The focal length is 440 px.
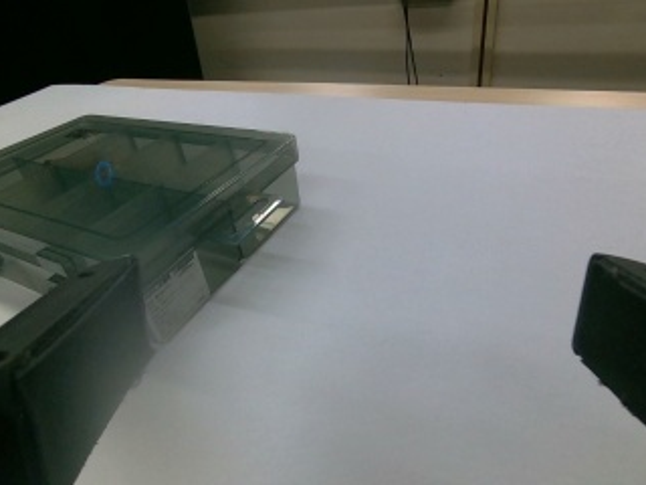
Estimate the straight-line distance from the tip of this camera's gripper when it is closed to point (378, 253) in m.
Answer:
0.121

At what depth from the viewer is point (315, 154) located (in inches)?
13.23

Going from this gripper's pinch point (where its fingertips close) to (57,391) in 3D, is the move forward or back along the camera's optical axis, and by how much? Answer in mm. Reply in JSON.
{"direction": "back", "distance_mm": 51}

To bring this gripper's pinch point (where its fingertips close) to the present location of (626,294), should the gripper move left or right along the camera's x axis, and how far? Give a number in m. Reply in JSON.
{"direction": "right", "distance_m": 0.046}

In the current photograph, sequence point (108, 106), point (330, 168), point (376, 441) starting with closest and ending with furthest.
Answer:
point (376, 441) → point (330, 168) → point (108, 106)

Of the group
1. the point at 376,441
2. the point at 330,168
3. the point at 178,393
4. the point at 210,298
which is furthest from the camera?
the point at 330,168

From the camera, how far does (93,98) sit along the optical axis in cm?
55.1

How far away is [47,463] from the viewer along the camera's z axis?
60 mm

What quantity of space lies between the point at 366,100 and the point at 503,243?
24.2 centimetres

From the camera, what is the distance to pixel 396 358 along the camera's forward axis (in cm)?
17.7

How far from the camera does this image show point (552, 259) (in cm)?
21.1

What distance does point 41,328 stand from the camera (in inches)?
2.47

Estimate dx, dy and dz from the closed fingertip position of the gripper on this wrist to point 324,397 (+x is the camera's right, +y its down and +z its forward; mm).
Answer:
(-7, 52, 54)

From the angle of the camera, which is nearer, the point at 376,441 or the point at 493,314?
the point at 376,441

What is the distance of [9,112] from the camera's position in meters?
0.556

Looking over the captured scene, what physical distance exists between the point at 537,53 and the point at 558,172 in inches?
51.20

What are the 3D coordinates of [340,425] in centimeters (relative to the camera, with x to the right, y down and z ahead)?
(0.6, 6.5, 15.7)

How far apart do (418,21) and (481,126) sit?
1.236 metres

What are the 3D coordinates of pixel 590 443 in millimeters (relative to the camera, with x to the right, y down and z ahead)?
(86, 64, 141)

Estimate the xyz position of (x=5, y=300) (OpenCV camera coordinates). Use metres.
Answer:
(-0.174, 0.032, 0.237)

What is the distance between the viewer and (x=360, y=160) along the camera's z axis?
319mm

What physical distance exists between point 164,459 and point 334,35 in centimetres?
156.7

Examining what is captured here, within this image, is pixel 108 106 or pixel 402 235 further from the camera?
pixel 108 106

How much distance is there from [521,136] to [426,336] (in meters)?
0.205

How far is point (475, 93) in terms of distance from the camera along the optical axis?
1.501 ft

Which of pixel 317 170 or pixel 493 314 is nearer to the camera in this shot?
pixel 493 314

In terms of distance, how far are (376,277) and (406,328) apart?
0.036 meters
